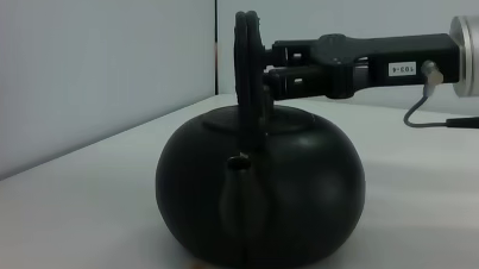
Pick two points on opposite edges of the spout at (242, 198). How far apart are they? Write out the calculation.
Actual size: about 2.7 cm
Endpoints: (220, 198), (266, 198)
Apparent size = 266 - 220 = 46 px
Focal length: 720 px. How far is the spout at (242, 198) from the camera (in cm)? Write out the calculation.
Depth = focal length * actual size / apparent size = 720 * 2.7 / 46 = 42.3 cm
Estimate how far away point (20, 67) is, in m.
0.664
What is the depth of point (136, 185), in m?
0.624
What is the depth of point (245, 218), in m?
0.414
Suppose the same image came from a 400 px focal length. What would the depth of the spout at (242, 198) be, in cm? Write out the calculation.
Depth = focal length * actual size / apparent size = 400 * 2.7 / 46 = 23.5 cm
